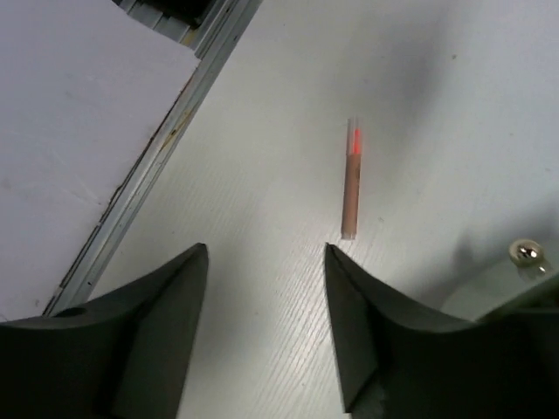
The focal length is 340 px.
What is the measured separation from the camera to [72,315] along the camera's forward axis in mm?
71

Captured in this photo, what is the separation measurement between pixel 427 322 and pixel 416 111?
32.8 centimetres

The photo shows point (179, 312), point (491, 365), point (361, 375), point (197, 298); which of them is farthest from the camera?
point (197, 298)

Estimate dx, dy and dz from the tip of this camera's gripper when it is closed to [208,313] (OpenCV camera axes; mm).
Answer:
(-56, 69, 146)

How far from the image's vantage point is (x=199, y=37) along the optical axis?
0.34m

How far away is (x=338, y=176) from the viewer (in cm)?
32.9

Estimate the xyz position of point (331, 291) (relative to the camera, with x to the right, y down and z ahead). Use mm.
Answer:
(20, 29, 130)

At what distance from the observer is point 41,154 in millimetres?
301

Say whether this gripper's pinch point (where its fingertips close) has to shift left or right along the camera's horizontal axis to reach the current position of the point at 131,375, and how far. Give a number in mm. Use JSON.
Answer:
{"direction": "left", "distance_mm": 26}

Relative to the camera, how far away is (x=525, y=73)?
370 millimetres

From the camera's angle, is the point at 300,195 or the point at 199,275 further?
the point at 300,195

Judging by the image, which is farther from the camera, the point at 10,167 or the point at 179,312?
the point at 10,167

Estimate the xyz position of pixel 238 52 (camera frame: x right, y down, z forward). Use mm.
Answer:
(-42, -162, 341)

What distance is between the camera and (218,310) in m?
0.30

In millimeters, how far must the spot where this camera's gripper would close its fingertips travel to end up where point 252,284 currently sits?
162

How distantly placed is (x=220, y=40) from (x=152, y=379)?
336mm

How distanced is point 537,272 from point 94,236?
1.148 feet

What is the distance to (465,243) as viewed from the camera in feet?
1.08

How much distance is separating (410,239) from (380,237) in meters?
0.03

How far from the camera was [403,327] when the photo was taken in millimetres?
62

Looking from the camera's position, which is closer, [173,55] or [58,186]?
[58,186]

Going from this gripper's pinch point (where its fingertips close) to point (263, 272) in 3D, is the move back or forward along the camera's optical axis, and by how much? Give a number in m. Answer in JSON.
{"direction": "forward", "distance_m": 0.157}

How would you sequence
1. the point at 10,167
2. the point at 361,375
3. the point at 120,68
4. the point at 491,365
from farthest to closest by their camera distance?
the point at 120,68 > the point at 10,167 > the point at 361,375 > the point at 491,365

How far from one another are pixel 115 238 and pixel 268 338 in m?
0.16

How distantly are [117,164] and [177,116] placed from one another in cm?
7.1

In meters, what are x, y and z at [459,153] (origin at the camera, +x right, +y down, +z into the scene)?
(0.184, -0.063, 0.346)

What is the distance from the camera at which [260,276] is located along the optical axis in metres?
0.31
